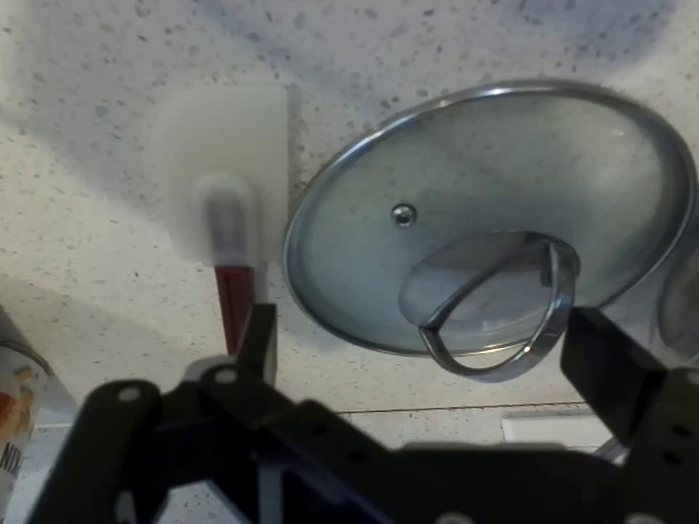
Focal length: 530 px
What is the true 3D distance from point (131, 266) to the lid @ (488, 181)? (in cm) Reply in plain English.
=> approx 16.5 cm
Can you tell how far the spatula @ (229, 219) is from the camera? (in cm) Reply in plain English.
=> Roughly 21.3 cm.
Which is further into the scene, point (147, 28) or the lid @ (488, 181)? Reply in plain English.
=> The lid @ (488, 181) lies farther out.
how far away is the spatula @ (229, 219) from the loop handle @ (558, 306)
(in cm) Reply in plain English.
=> Looks like 13.3 cm.
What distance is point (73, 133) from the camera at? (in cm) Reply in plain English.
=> About 18.8 cm.
